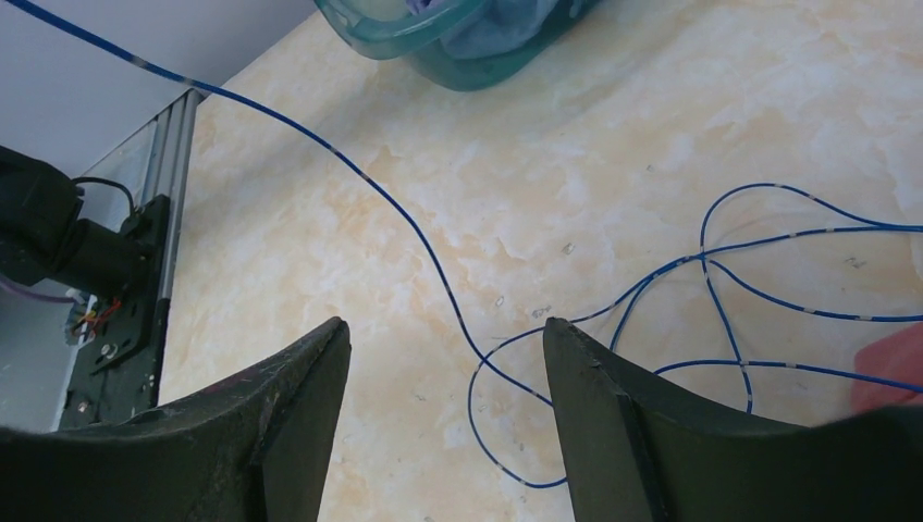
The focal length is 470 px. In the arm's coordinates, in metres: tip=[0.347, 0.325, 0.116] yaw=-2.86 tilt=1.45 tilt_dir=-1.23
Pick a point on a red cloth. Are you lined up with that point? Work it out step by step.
Red cloth: pixel (889, 359)
Going straight down, the gripper lands at: (543, 407)
Offset right in the image ≈ 0.125 m
Offset up in the image ≈ -0.009 m (as if seen from straight overhead; perspective puts the point's pixel above the landing spot)
Image right, in the arm's axes = (cos(yaw), sin(yaw)) = (cos(-2.86), sin(-2.86)) = (-0.961, -0.278)
Image up, in the arm's axes = (-sin(yaw), cos(yaw)) = (0.278, -0.961)
Move = offset right · image right + offset up · image up = 0.125 · (-0.961, -0.278) + (-0.009) · (0.278, -0.961) = (-0.123, -0.026) m
Goal = tip + move = (0.347, 0.325) + (-0.123, -0.026) = (0.224, 0.299) m
Length of the move = √((-0.123)² + (-0.026)²) = 0.126 m
Lined up (within 0.02 m)? 0.126 ≥ 0.02, so no
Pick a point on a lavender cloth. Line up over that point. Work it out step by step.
Lavender cloth: pixel (504, 26)
Going straight down, the gripper lands at: (543, 407)
Offset right in the image ≈ 0.006 m (as if seen from straight overhead; perspective puts the point's pixel left of the landing spot)
Offset up in the image ≈ 0.274 m
Image right, in the arm's axes = (cos(yaw), sin(yaw)) = (cos(-2.86), sin(-2.86)) = (-0.961, -0.278)
Image up, in the arm's axes = (-sin(yaw), cos(yaw)) = (0.278, -0.961)
Move = offset right · image right + offset up · image up = 0.006 · (-0.961, -0.278) + 0.274 · (0.278, -0.961) = (0.070, -0.265) m
Goal = tip + move = (0.347, 0.325) + (0.070, -0.265) = (0.417, 0.060) m
Length of the move = √(0.070² + (-0.265)²) = 0.274 m
Lined up before moving (within 0.02 m)? 0.274 ≥ 0.02, so no
